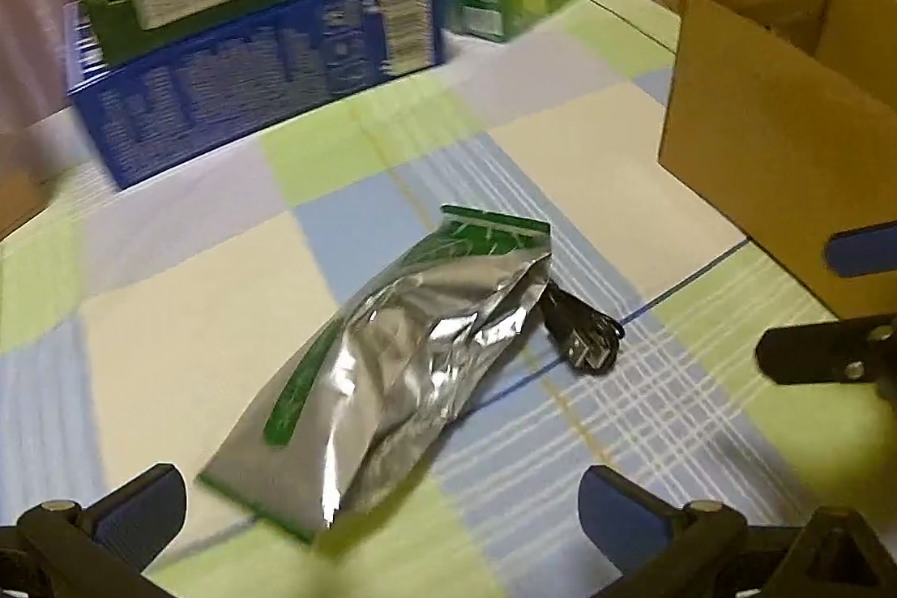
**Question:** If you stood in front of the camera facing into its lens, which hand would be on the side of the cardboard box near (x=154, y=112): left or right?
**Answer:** right

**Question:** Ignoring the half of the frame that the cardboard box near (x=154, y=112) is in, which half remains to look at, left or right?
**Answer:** right

